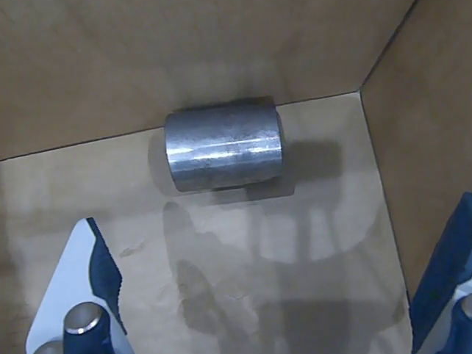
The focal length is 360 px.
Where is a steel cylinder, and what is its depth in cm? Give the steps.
Location: (224, 150)
Edges: (166, 156), (283, 136)
Span in pixels = sqrt((283 - 166)^2 + (156 - 136)^2) = 119 px
Actual span: about 5.2 cm
Depth = focal length * actual span / span in pixels = 360 * 5.2 / 119 = 15.7 cm
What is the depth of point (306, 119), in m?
0.196
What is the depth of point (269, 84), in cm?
16.8
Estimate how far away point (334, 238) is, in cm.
19.0
